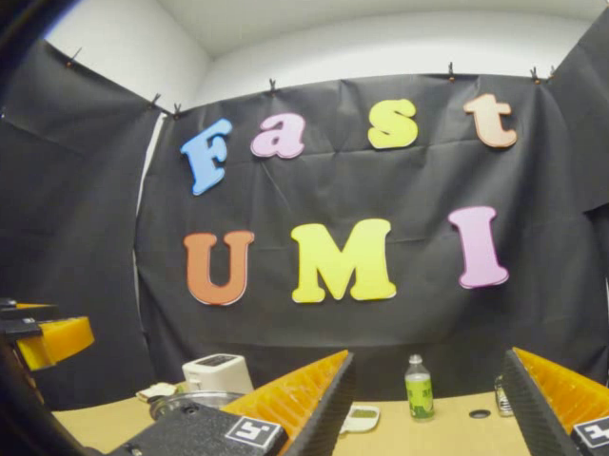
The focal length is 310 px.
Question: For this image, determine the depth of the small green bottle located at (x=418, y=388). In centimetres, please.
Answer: 57.2

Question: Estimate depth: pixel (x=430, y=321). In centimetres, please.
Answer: 86.3

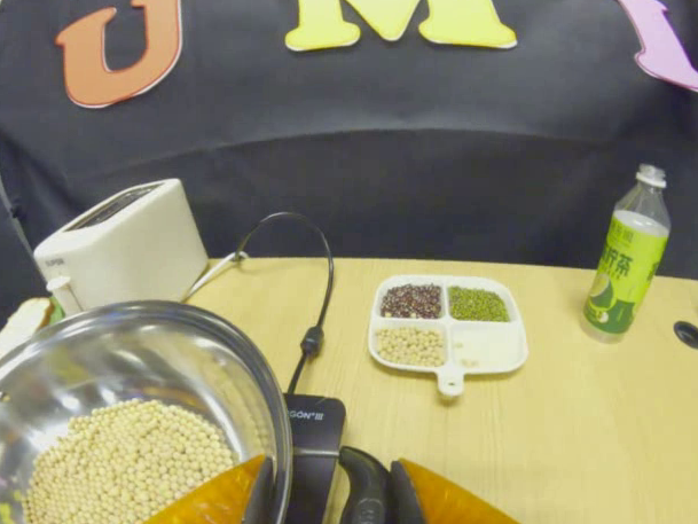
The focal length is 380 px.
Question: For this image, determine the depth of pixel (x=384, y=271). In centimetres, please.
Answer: 49.5

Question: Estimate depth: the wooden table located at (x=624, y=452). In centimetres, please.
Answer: 20.7

